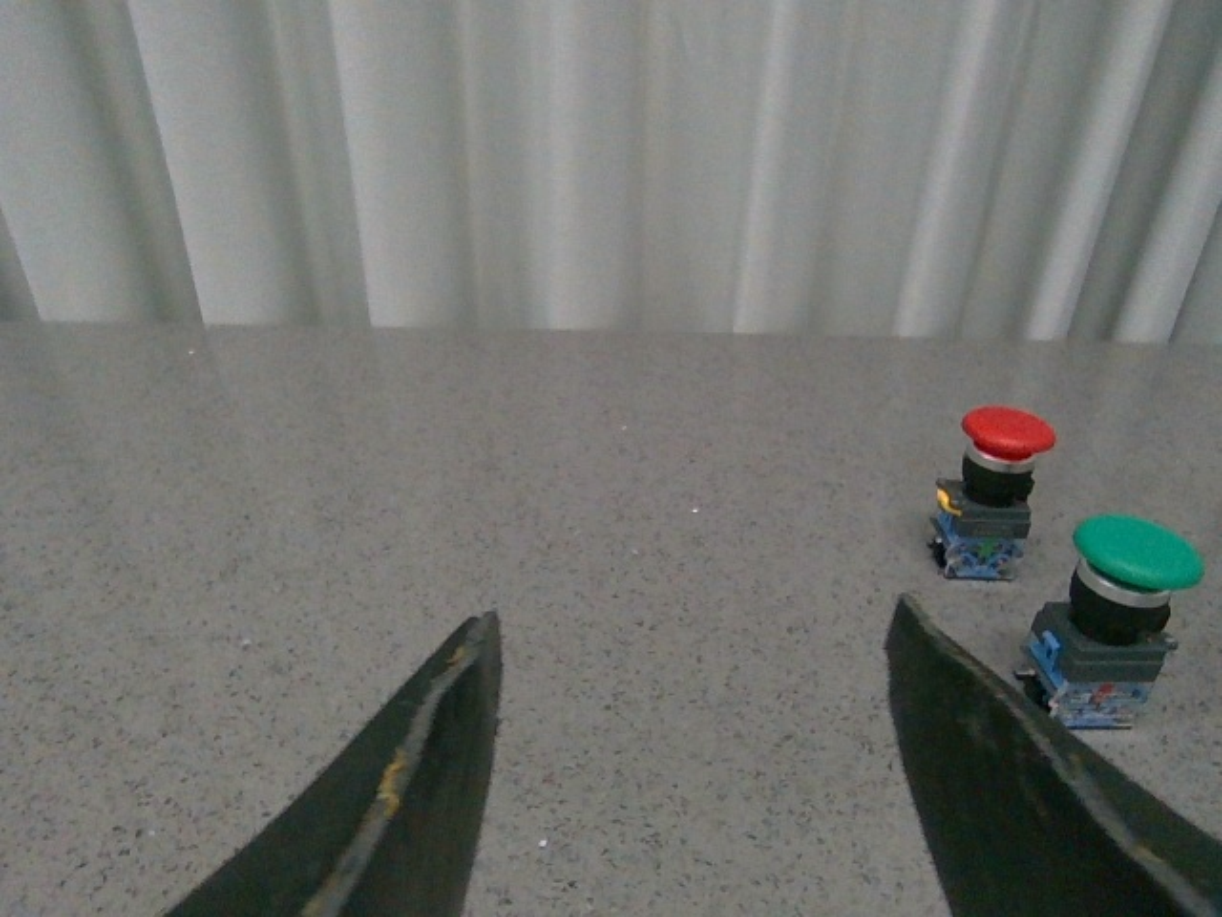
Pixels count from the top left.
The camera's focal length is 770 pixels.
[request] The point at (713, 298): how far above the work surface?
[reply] 2.8 centimetres
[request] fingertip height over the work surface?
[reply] 15.6 centimetres
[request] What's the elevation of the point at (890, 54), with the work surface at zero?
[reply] 21.9 centimetres
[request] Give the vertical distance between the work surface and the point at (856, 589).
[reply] 0.0 centimetres
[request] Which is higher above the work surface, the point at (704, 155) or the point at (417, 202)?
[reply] the point at (704, 155)
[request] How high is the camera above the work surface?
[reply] 22.4 centimetres
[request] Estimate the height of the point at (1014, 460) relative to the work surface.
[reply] 6.6 centimetres
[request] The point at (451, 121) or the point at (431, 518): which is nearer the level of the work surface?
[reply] the point at (431, 518)
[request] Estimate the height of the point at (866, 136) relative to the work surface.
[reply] 16.2 centimetres
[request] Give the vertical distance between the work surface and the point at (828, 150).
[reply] 15.0 centimetres
